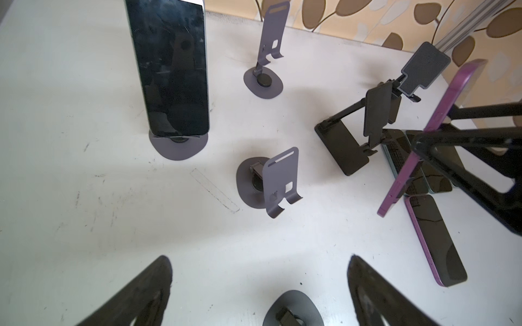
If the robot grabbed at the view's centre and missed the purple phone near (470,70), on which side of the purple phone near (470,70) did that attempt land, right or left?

left

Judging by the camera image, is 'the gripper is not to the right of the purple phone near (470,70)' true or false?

true

